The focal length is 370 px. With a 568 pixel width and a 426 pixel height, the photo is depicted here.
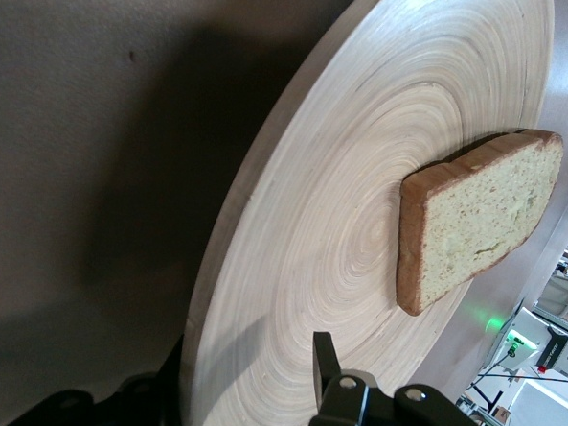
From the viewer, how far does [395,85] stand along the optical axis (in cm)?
15.5

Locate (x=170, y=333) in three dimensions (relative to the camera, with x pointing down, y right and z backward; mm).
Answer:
(52, -49, -160)

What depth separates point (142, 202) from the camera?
0.410 ft

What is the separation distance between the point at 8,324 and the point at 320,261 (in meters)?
0.124

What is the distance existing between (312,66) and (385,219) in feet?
0.464

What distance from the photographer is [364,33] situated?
107 mm

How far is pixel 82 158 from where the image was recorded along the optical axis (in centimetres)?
10.6

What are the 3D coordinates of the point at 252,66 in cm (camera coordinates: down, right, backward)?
(-5.3, -1.1, -13.3)

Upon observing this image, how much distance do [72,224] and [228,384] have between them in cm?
7.8

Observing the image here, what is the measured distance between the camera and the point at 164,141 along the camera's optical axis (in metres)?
0.122

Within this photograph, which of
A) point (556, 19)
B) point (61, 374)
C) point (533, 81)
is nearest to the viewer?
point (61, 374)

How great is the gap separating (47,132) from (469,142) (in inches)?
9.45

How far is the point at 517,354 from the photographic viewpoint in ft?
3.612

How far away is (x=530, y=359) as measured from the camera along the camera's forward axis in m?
1.103

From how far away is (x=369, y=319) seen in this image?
0.257 metres

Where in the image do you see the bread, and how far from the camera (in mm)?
[478,218], 253 mm

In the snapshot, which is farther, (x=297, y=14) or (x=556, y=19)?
(x=556, y=19)

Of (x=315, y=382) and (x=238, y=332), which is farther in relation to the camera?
(x=315, y=382)
